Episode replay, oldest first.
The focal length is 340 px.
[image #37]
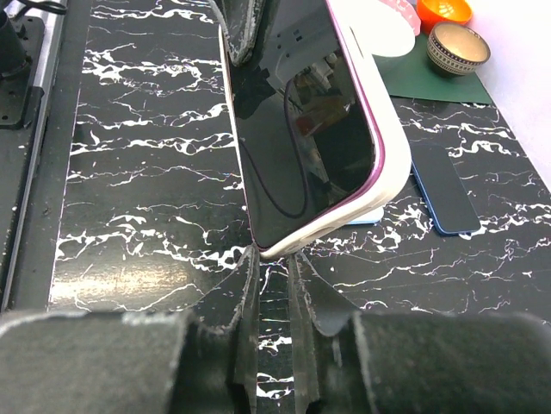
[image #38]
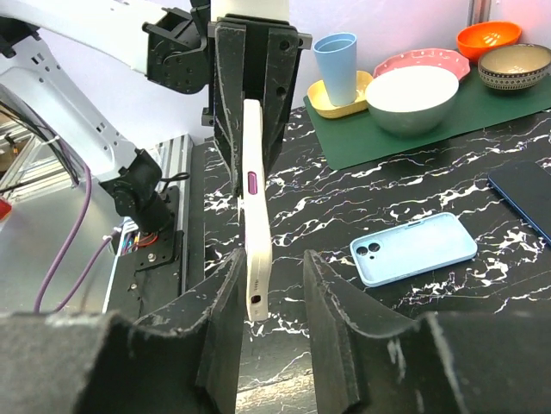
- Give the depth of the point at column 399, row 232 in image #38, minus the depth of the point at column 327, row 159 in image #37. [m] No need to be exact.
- 0.37 m
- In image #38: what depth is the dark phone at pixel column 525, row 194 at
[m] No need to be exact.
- 0.46 m
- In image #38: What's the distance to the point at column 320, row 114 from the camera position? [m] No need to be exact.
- 0.72 m
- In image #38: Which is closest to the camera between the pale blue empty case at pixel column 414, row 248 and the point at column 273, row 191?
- the pale blue empty case at pixel column 414, row 248
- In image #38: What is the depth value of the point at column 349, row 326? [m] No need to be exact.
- 0.07 m
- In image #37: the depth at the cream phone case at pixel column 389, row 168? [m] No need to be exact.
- 0.09 m
